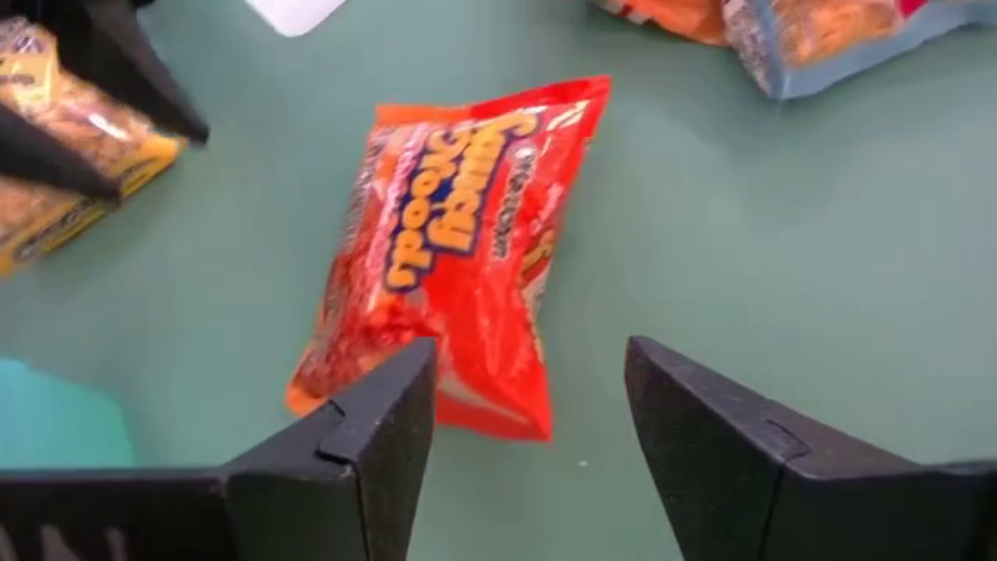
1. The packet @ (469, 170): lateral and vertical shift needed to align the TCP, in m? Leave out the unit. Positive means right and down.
-0.022, -0.027
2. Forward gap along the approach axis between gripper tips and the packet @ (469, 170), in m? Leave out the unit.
0.105
